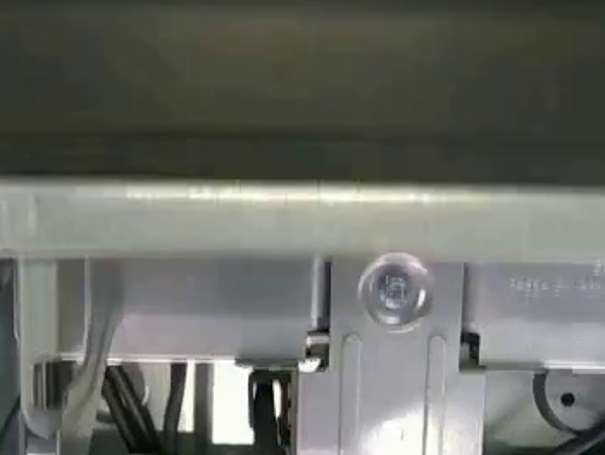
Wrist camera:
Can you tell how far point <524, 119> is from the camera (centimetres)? 11 cm
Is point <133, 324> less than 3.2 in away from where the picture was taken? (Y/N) N
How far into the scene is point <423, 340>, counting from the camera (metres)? 0.18 m
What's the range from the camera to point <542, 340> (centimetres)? 18 cm
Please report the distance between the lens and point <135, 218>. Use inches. 4 in
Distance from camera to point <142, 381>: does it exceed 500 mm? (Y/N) N
